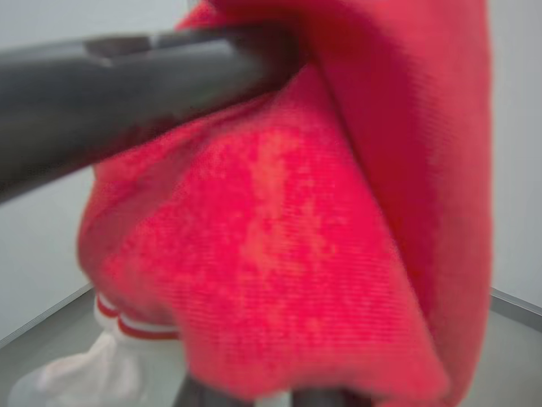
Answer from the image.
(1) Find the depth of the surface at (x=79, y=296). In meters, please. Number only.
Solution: 0.578
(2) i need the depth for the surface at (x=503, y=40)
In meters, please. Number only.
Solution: 0.441
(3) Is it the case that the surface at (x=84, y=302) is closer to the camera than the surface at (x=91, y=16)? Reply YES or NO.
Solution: NO.
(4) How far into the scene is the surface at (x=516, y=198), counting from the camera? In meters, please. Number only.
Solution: 0.516
